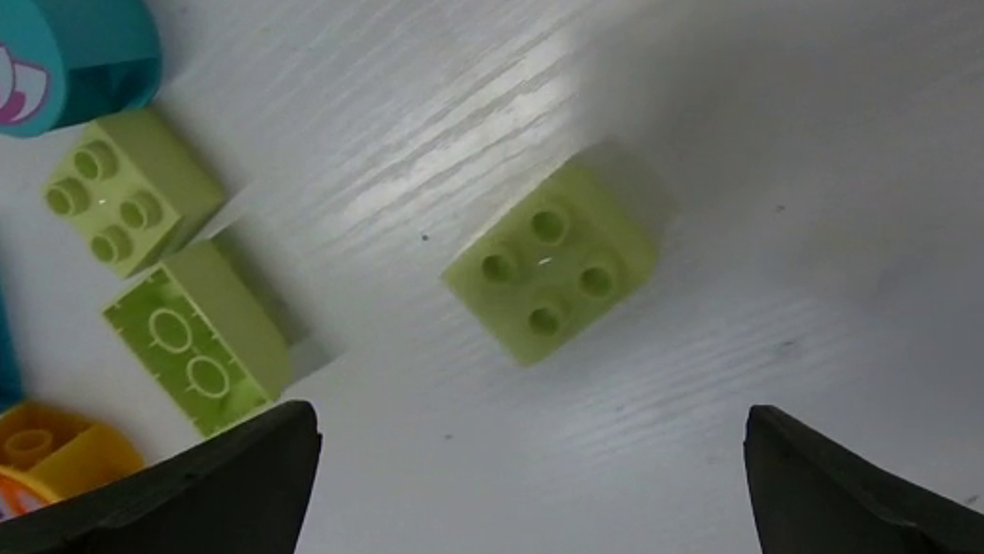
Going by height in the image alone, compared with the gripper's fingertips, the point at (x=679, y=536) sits lower.
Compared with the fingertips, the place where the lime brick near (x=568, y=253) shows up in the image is higher.
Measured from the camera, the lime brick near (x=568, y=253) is 17 cm away.
